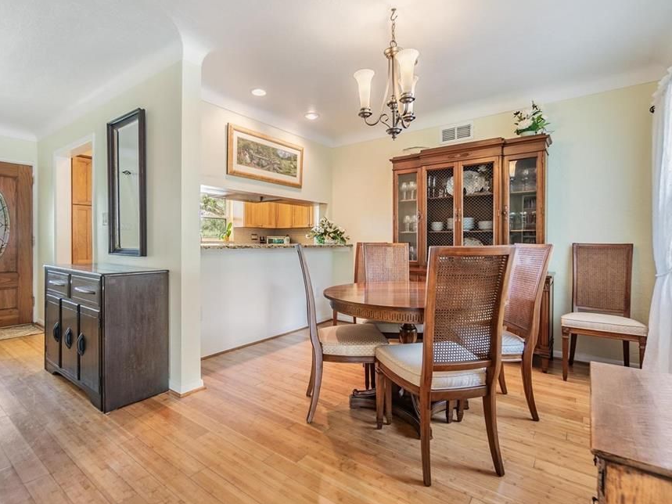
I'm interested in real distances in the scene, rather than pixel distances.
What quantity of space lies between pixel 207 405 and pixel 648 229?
148 inches

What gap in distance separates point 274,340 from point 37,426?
84.8 inches

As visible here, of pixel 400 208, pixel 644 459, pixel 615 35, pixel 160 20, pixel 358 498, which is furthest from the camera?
pixel 400 208

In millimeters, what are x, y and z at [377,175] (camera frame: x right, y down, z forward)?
(521, -995, 4469)

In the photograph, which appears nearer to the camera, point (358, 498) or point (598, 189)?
point (358, 498)

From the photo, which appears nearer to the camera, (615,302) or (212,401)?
(212,401)

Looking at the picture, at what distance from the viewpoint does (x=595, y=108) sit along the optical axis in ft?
10.6

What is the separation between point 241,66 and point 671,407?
3.08m

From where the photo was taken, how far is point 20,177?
3990 mm

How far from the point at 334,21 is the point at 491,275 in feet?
6.02

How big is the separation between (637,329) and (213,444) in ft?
9.87

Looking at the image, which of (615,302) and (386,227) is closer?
(615,302)

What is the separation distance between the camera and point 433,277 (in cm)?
152

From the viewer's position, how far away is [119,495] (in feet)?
4.52

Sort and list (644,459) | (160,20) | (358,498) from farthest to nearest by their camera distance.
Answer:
(160,20)
(358,498)
(644,459)

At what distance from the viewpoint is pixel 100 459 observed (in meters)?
1.60

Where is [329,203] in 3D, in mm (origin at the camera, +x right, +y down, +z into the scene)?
(-109, -689, 4850)

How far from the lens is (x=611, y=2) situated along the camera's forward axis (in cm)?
217

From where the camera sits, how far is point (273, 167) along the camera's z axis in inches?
151

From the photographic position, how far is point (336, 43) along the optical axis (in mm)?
2432

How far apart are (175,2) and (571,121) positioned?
343cm

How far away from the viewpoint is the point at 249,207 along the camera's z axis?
5639 mm

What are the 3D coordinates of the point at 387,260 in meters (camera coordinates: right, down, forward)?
(0.45, 0.07, 3.08)
